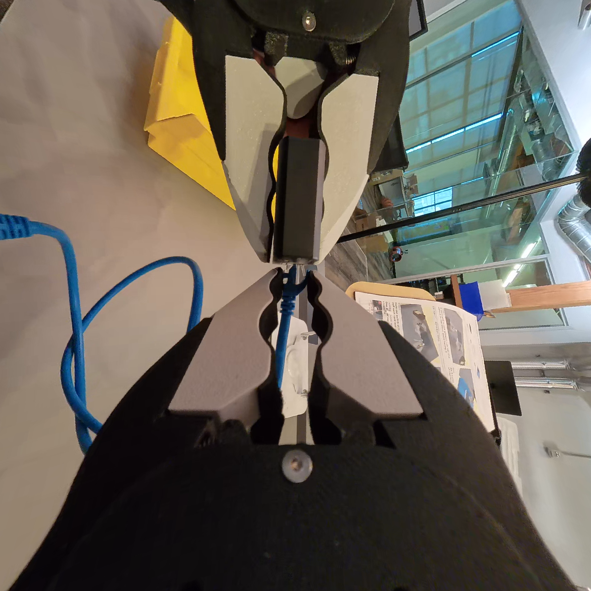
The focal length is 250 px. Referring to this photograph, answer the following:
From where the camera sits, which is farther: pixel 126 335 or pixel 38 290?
pixel 126 335

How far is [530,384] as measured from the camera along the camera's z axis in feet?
11.045

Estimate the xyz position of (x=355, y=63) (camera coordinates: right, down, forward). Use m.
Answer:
(0.027, -0.106, 0.113)

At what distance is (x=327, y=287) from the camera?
11.4 cm

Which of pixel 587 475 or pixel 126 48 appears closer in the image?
pixel 126 48

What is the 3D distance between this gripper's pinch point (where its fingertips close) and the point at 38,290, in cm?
24.8

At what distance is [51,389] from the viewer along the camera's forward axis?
0.226 meters

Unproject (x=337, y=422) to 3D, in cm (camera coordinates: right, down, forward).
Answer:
(1.2, 3.8, 7.3)

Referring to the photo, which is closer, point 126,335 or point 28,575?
point 28,575

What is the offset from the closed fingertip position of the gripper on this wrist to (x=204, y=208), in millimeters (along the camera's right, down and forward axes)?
(-154, -132, 266)

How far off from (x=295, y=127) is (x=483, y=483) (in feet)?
0.592

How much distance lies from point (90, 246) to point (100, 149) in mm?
120

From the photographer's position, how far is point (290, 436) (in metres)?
0.543

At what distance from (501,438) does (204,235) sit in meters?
2.000

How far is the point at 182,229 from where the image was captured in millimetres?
376

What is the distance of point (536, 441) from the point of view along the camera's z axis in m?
3.324

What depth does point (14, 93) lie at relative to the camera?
0.760 feet

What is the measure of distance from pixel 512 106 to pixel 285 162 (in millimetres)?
6679

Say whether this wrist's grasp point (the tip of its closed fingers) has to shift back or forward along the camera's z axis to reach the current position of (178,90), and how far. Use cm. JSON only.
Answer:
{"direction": "forward", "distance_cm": 24.8}

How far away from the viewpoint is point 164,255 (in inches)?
13.53

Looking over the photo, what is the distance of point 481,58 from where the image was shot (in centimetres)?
425.3

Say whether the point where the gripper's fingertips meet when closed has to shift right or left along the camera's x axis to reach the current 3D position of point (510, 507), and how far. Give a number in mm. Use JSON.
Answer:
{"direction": "right", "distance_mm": 41}

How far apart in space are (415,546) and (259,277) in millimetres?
503

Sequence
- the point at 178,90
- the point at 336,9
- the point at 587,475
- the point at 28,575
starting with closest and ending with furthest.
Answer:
the point at 28,575
the point at 336,9
the point at 178,90
the point at 587,475

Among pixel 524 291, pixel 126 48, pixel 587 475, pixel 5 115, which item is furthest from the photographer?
pixel 587 475

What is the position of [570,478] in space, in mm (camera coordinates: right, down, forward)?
(3437, 2291, 3099)

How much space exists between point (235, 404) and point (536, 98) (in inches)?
227.84
